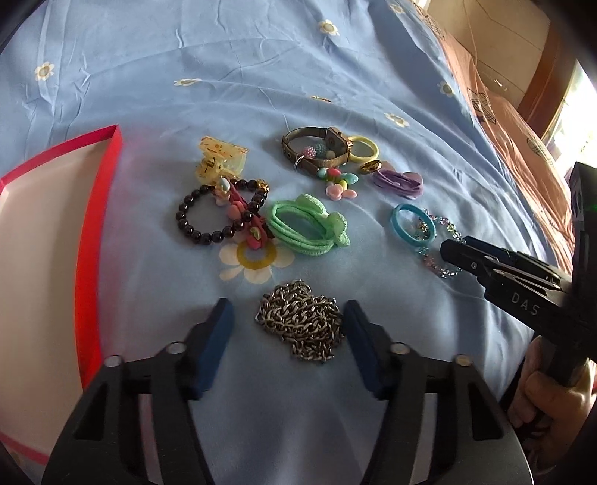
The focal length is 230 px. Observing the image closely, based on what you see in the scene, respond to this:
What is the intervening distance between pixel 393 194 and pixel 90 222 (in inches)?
9.39

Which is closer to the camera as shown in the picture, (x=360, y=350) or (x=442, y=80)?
(x=360, y=350)

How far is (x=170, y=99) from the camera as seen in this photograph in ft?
0.74

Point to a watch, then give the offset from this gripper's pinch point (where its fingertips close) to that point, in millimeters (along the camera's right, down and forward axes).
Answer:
(336, 140), offset (46, -133, 68)

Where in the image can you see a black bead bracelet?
(209,216)

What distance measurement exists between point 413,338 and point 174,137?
0.850ft

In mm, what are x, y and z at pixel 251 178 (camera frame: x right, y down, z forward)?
(-29, -54, 177)

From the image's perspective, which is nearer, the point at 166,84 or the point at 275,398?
the point at 275,398

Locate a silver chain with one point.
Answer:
(300, 324)

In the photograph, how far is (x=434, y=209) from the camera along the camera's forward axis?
18.9 centimetres

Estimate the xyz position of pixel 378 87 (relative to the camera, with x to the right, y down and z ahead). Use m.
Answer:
(0.198, -0.344, 0.386)

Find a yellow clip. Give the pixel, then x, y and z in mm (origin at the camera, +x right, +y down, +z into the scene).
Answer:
(220, 160), at (-49, -62, 156)

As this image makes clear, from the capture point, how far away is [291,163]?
0.632 ft

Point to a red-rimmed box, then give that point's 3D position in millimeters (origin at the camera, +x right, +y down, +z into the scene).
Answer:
(93, 231), at (-129, -9, 112)

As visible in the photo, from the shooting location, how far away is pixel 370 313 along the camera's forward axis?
0.12m

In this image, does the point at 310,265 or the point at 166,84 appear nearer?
the point at 310,265

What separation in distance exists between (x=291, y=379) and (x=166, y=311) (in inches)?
2.95

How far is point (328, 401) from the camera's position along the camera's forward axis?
0.302 feet

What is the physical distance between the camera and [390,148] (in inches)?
8.99

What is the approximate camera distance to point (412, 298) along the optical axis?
0.13 metres

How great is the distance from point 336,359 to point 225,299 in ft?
0.21

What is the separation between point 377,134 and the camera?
0.23 m

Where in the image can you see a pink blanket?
(522,141)
